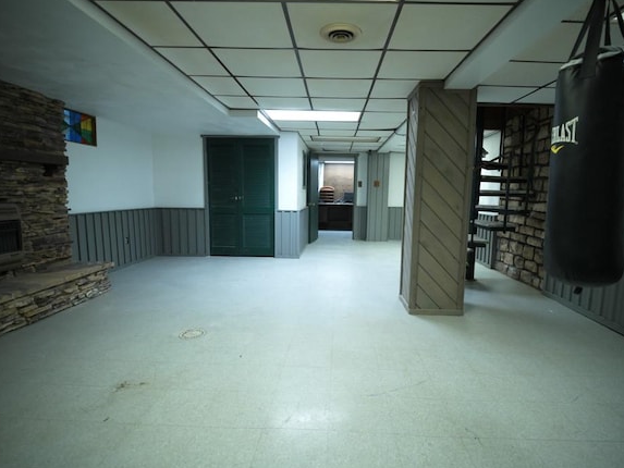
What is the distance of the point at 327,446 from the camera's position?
1.67 metres

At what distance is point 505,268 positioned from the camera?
211 inches

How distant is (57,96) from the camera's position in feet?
13.2

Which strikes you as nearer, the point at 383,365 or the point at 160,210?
the point at 383,365

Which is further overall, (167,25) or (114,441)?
(167,25)

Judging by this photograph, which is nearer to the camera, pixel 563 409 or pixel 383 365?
pixel 563 409

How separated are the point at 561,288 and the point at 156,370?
445cm

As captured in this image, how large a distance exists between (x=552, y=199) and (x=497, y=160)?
483cm

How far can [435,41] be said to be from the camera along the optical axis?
244 centimetres

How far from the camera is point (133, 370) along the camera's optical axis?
2397 mm

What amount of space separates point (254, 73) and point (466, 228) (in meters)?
2.65

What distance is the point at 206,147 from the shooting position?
21.0ft

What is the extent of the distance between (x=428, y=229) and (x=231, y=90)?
8.92ft

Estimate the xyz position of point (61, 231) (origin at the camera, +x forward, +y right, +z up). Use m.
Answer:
(4.23, -3.10, 0.03)

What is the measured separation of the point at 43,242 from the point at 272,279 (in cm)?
277

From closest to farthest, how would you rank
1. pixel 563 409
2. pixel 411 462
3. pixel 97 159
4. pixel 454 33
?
1. pixel 411 462
2. pixel 563 409
3. pixel 454 33
4. pixel 97 159

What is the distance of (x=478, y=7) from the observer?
198cm

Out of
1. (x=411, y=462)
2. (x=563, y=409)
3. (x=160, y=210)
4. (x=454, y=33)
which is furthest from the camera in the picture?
(x=160, y=210)

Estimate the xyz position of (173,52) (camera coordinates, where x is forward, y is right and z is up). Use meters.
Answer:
(2.84, -1.16, 1.53)

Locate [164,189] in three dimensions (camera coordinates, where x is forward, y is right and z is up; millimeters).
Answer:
(6577, -2860, 859)

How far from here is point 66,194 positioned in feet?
14.2

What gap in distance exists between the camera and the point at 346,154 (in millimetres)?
9021

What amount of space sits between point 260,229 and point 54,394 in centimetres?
457
